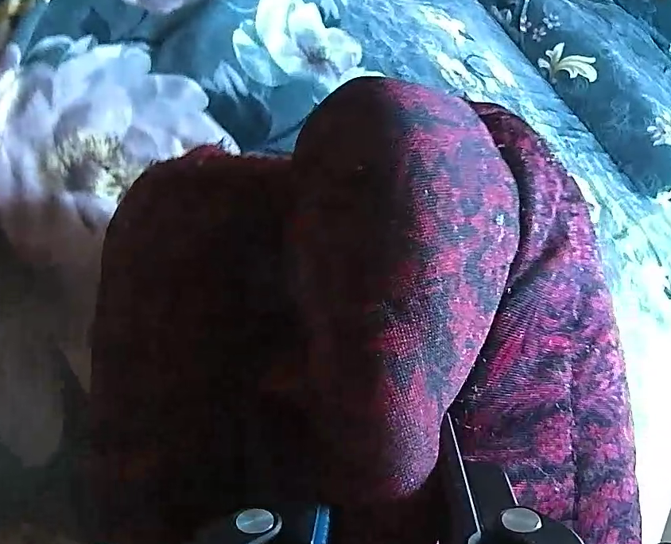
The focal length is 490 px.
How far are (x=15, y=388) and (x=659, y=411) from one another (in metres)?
0.627

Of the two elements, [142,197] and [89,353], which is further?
[89,353]

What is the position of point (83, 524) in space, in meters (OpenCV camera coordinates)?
(-0.106, 0.099, 0.162)

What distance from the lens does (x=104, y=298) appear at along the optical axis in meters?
0.150

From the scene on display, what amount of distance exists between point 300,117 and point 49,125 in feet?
0.639

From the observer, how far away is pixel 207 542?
0.237ft

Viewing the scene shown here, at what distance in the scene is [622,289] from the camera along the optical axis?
1.830ft

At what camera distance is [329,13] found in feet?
1.670

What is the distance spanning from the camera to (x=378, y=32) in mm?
565

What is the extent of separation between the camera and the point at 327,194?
128 millimetres

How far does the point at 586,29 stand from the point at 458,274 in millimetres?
1080

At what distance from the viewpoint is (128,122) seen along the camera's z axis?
0.278 m

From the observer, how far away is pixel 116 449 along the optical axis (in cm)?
13.7

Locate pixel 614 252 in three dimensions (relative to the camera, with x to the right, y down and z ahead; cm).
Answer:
(38.3, -3.3, 60.1)

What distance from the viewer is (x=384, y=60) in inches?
20.63

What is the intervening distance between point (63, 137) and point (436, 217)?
23.5 centimetres

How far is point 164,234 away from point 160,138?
0.164 metres

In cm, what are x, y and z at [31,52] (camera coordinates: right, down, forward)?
(-20.6, -14.9, 25.9)

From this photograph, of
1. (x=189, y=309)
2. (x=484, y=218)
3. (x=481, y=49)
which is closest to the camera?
(x=484, y=218)

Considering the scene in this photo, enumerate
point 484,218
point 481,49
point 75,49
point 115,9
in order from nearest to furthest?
point 484,218 → point 75,49 → point 115,9 → point 481,49

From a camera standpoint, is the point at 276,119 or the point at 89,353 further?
the point at 276,119

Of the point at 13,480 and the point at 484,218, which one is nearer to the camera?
the point at 484,218

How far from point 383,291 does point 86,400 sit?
0.154 meters
